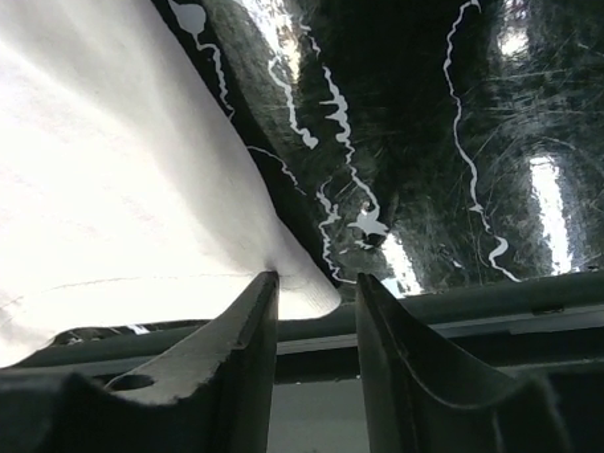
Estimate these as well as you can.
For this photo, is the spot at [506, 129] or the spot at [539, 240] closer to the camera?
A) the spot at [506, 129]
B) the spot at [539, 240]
A) the spot at [506, 129]
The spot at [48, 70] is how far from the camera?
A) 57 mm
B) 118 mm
B) 118 mm
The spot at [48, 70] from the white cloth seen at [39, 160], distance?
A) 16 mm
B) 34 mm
B) 34 mm
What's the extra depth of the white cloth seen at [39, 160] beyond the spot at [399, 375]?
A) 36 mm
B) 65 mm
B) 65 mm
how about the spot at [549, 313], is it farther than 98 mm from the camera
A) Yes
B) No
A) Yes
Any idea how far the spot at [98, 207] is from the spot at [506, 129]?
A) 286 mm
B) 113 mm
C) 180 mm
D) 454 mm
B) 113 mm
